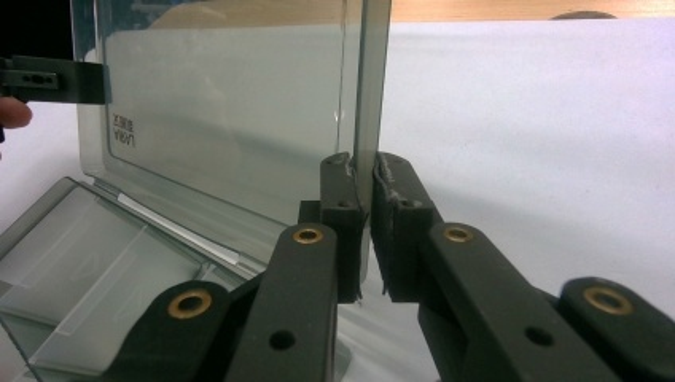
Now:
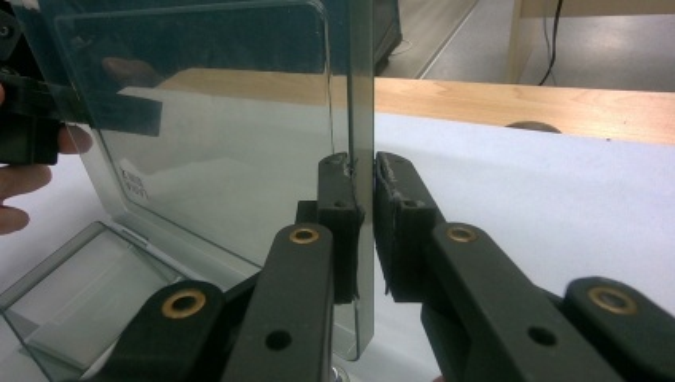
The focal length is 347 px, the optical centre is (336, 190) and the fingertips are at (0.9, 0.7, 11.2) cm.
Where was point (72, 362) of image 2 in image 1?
[43, 319]
